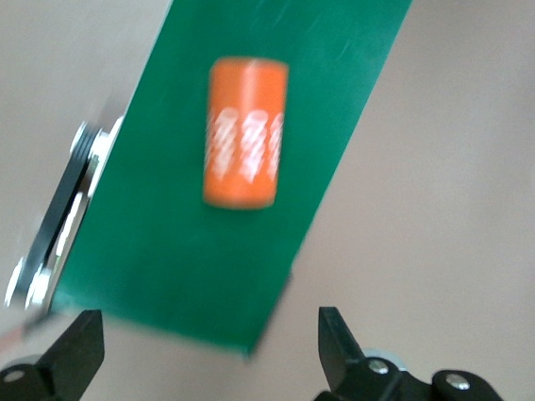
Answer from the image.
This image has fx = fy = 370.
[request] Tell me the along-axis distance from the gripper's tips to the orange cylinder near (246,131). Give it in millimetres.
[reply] Around 71 mm to go.
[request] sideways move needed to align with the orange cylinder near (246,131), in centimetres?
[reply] From here, 1.7 cm right.
